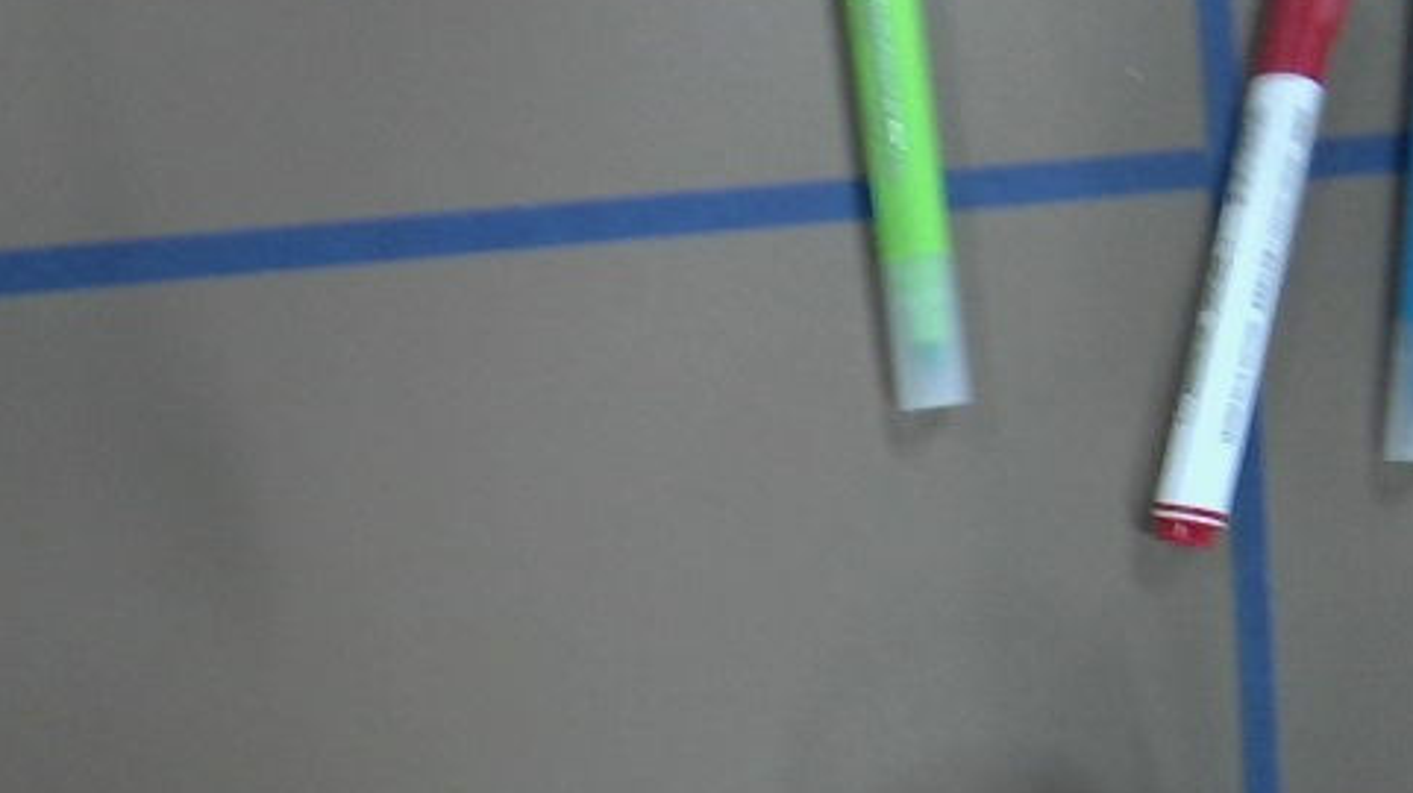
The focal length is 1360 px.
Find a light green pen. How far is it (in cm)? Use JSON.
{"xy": [909, 130], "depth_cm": 31.1}
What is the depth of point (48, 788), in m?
0.309
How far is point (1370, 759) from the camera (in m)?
0.346
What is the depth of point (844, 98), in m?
0.321
